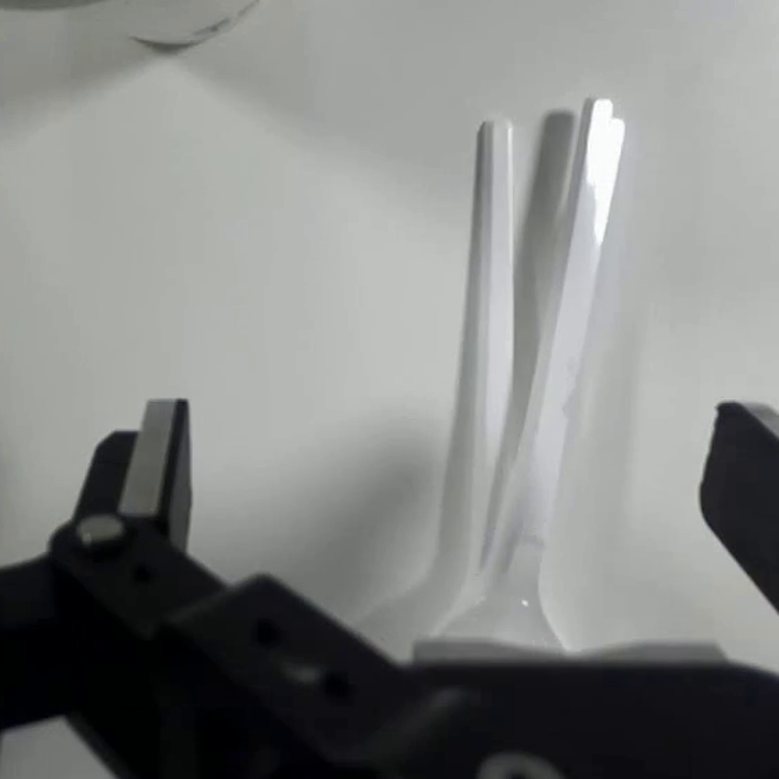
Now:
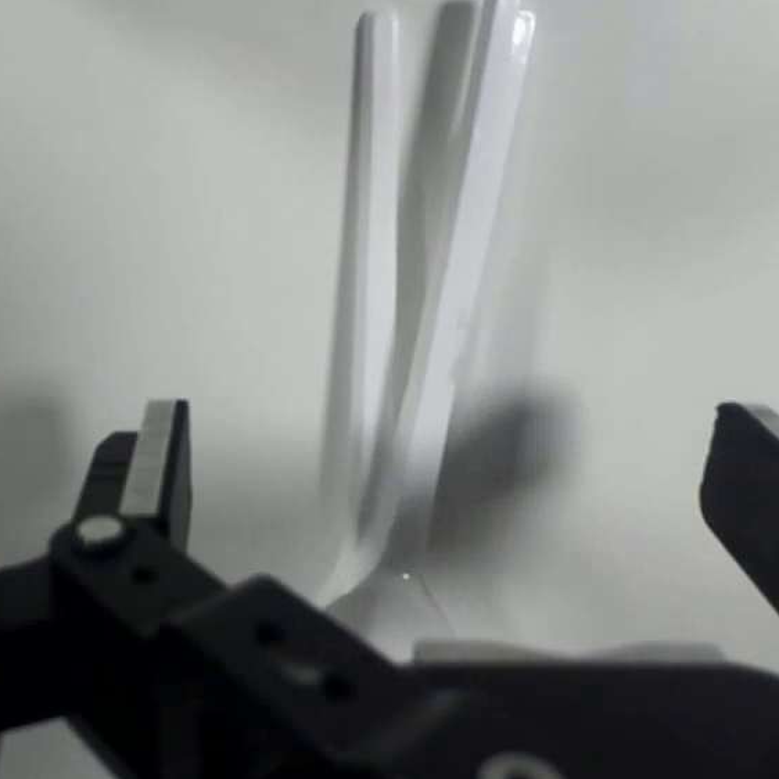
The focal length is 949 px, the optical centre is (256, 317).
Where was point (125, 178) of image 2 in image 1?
[288, 250]
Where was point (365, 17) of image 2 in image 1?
[485, 125]
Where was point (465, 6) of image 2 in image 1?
[566, 116]
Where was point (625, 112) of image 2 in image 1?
[701, 199]
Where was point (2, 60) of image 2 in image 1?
[196, 157]
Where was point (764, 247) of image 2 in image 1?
out of view
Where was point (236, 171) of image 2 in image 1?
[379, 245]
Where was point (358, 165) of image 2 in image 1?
[479, 241]
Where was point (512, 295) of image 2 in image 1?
[611, 351]
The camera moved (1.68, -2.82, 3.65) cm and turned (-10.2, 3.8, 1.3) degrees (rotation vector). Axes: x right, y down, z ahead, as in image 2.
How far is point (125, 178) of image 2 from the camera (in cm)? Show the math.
In image 1: (288, 250)
Lens distortion: small
With the camera's turn undone = (288, 250) rotated by (10.2, -3.8, -1.3) degrees = (221, 76)
Shift in y = 76 − 178 = -102 px
Pixels from centre = 76 − 317 = -241 px
Depth = (focal length × move down − pixels from centre × move ahead) / shift = (949 × (-2.82) − (-241) × 3.65) / (-102) = (-2676.18 − (-879.65)) / (-102) = -1796.53 / (-102) = 17.6 cm
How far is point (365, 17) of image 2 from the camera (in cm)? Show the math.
In image 1: (485, 125)
Lens distortion: small
With the camera's turn undone = (485, 125) rotated by (10.2, -3.8, -1.3) degrees = (423, -60)
Shift in y = -60 − 17 = -77 px
Pixels from centre = -60 − 317 = -377 px
Depth = (focal length × move down − pixels from centre × move ahead) / shift = (949 × (-2.82) − (-377) × 3.65) / (-77) = (-2676.18 − (-1376.05)) / (-77) = -1300.13 / (-77) = 16.9 cm
